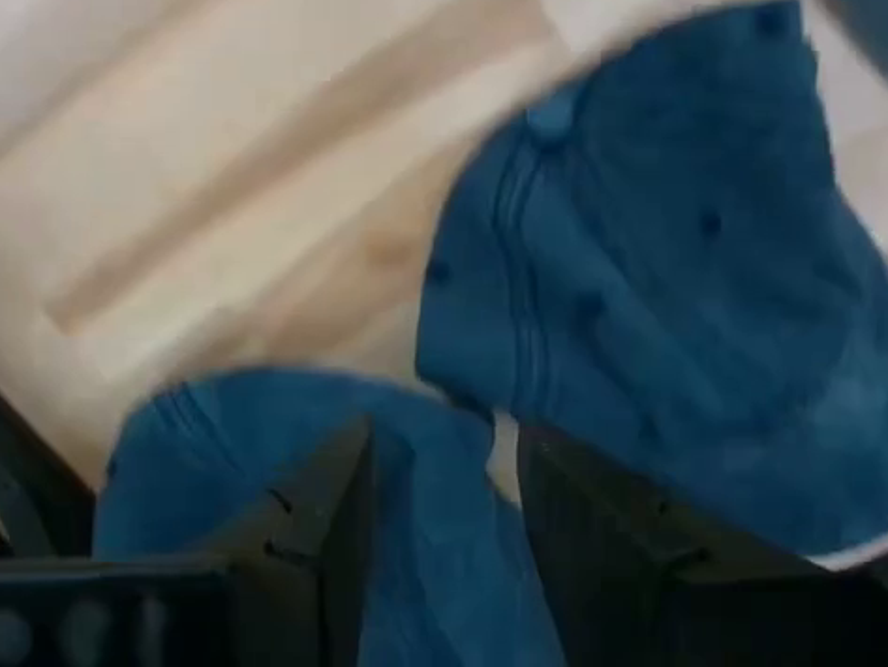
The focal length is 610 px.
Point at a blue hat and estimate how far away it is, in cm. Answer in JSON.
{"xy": [667, 310], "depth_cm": 21.2}
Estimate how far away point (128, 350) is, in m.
0.271
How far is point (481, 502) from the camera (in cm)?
23.2
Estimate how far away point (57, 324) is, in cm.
26.8
